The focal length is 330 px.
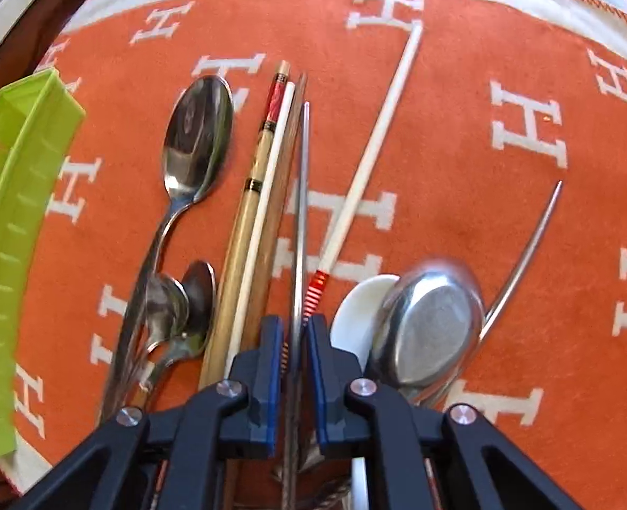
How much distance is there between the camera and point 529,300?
118mm

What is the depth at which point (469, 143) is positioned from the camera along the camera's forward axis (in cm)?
13.5

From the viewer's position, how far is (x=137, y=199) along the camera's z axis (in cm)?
15.7

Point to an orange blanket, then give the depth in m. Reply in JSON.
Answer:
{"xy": [478, 203], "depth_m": 0.130}

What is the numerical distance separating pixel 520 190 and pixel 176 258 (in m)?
0.166

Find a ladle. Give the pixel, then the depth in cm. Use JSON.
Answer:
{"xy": [430, 325], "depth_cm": 10.5}

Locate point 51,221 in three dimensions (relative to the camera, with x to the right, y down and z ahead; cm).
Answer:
(-17.6, -2.1, 16.7)

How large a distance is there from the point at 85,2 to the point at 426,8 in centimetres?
40.2

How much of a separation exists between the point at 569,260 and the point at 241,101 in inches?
7.28

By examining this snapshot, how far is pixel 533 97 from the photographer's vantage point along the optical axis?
134 millimetres

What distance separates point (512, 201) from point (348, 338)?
9.5cm

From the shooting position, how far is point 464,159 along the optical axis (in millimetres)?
134

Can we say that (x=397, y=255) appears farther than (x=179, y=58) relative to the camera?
No

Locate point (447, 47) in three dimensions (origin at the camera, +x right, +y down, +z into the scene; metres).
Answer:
(0.079, -0.116, 0.147)

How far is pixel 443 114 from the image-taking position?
0.459 ft

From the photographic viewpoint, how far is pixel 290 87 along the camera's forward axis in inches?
5.89

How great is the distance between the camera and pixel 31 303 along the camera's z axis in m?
0.158

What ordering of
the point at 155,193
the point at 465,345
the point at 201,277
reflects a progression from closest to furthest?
the point at 465,345 → the point at 201,277 → the point at 155,193

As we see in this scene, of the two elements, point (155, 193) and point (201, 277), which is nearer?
point (201, 277)
